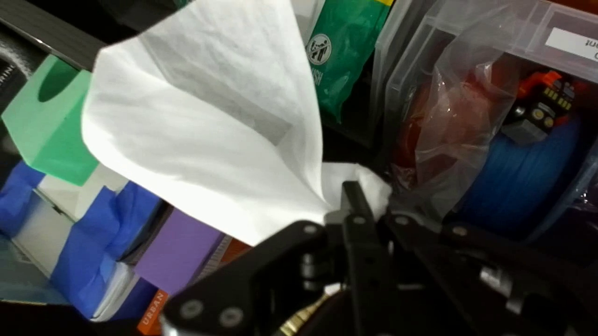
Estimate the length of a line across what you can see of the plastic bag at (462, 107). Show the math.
True size ≈ 7.5 cm
Edges: (420, 87), (500, 125)
Size in the image = sqrt((500 - 420)^2 + (125 - 87)^2) = 89 px
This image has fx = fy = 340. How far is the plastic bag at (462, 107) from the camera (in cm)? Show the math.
Distance = focal length * true size / size in the image = 340 * 7.5 / 89 = 28.7 cm
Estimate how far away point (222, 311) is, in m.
0.083
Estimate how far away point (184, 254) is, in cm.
23.8
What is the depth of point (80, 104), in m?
0.238
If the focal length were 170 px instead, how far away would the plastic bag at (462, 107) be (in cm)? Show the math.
Distance = focal length * true size / size in the image = 170 * 7.5 / 89 = 14.3 cm
